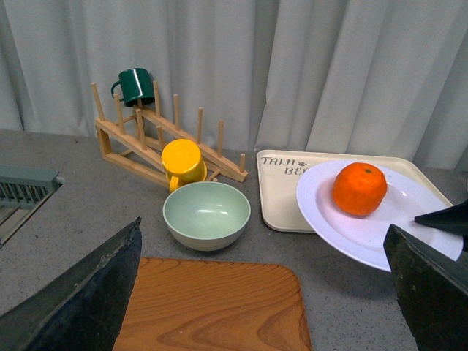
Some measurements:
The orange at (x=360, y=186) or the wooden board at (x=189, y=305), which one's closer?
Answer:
the wooden board
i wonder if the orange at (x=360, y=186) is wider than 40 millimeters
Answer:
yes
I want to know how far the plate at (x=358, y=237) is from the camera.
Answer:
approximately 45.4 centimeters
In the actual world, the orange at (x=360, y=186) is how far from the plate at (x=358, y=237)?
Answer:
approximately 8.2 centimeters
